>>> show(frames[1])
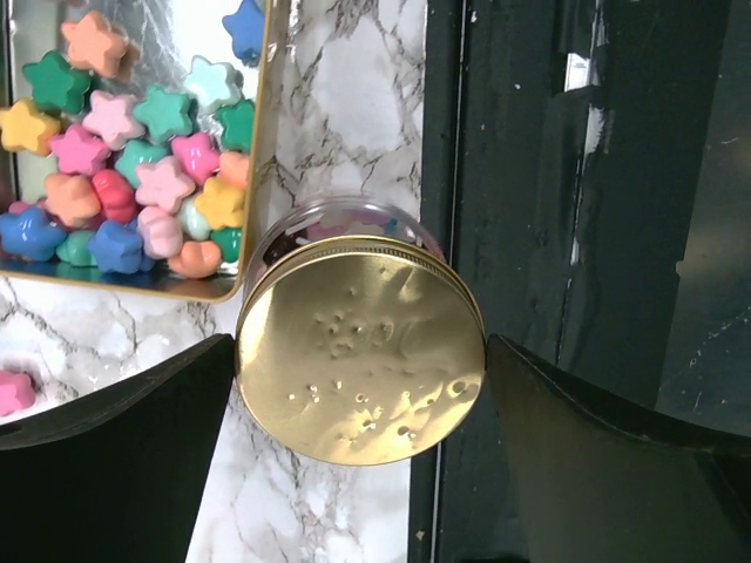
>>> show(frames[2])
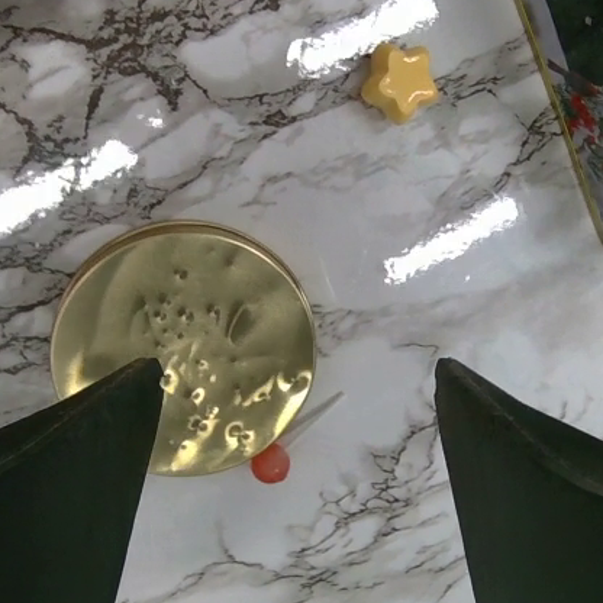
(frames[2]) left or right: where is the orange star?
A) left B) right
B)
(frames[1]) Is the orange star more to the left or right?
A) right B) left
B)
